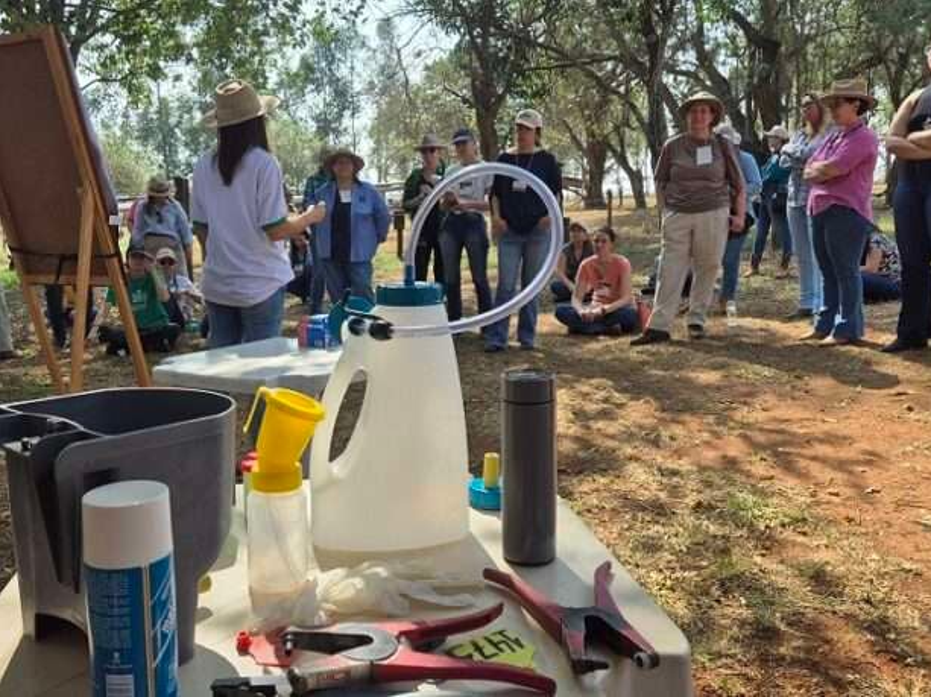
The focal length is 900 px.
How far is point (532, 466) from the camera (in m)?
1.189
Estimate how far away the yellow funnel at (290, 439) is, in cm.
102.6
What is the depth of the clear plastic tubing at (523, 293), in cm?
125.3
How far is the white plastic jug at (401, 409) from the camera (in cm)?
116.5
